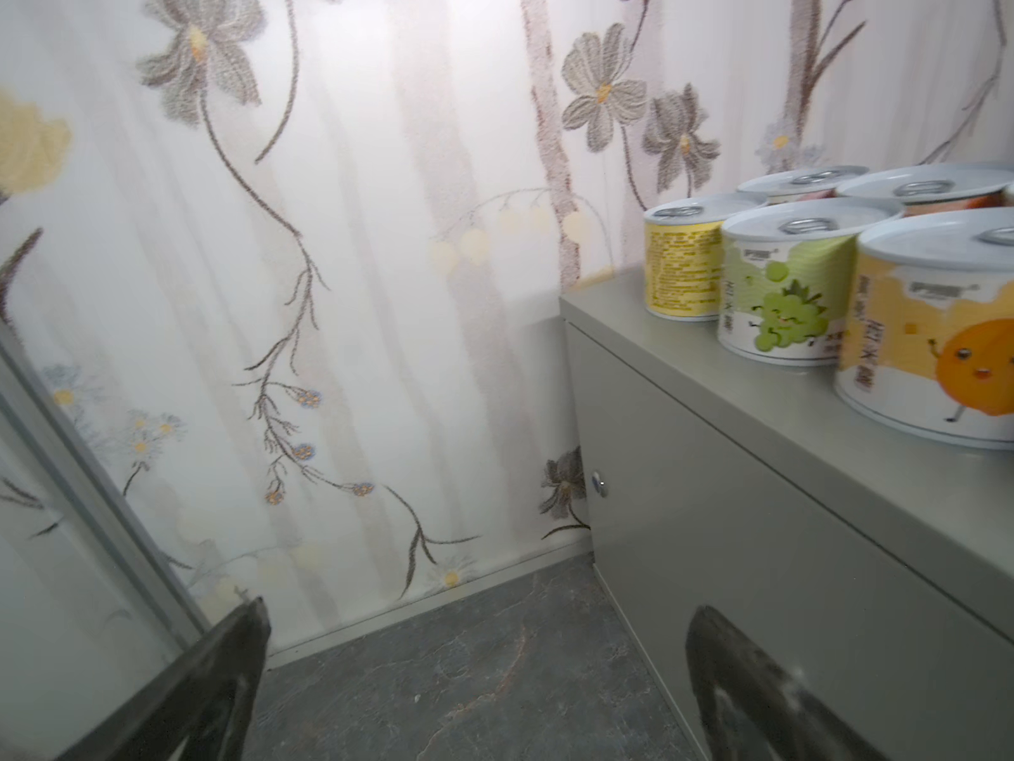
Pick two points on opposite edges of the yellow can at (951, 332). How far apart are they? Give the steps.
Physical size ≈ 9.0 cm
Edges: (951, 212), (951, 442)
Apparent size = 442 - 212 = 230 px
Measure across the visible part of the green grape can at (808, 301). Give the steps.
Physical size ≈ 8.8 cm
Edges: (806, 365), (813, 200)
Apparent size = √((813 - 806)² + (365 - 200)²) = 165 px
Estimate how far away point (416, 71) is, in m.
0.388
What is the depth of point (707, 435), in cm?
22.9
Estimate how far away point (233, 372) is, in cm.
44.1
